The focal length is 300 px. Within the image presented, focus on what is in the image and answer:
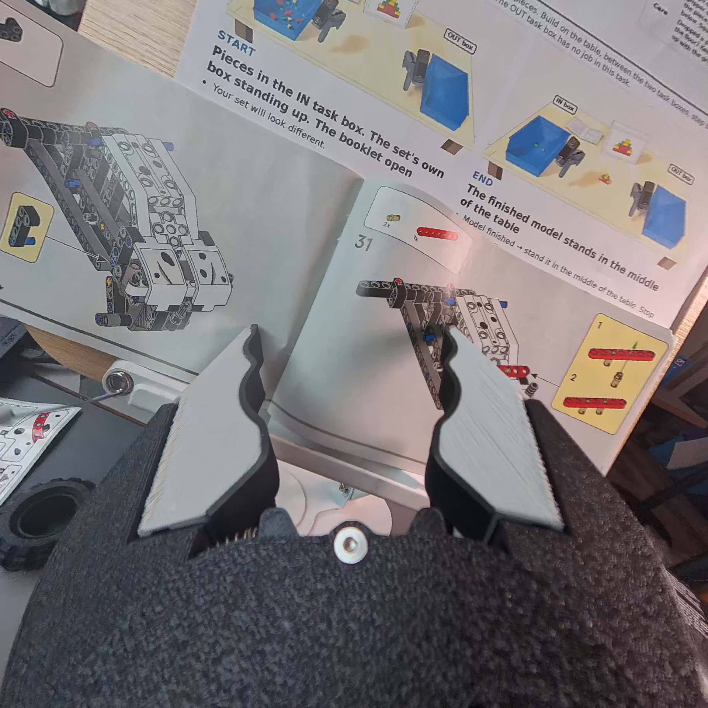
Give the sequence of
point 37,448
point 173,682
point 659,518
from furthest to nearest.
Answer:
1. point 659,518
2. point 37,448
3. point 173,682

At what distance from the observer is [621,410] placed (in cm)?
17.3

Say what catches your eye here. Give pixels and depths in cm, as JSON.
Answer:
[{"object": "white stand", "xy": [153, 394], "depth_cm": 13.2}, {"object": "printed task sheet", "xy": [498, 115], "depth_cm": 14.4}, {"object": "open Lego instruction booklet", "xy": [237, 199], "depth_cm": 13.3}, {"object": "black Lego tyre", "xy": [38, 517], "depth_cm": 20.0}, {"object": "sticker sheet", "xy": [30, 433], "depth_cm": 24.2}]

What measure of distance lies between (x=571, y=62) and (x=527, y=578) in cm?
21.8

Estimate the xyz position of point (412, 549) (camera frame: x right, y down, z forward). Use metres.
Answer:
(0.010, 0.034, 0.051)

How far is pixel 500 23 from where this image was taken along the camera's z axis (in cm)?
14.0

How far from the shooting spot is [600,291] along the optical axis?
0.534ft

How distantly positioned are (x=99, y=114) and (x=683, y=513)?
3.139m

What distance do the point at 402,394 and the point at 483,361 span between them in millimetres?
50

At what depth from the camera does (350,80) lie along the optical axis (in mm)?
135

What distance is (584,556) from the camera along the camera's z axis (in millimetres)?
54

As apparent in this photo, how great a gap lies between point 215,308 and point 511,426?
0.129 metres

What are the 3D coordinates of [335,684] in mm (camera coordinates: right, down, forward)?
(-2, 42, 38)

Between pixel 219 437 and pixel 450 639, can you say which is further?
pixel 219 437

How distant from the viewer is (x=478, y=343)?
15.5 cm

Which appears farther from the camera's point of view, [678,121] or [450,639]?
[678,121]

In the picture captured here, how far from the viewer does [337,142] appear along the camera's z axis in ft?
0.453

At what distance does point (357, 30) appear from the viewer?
0.133 meters
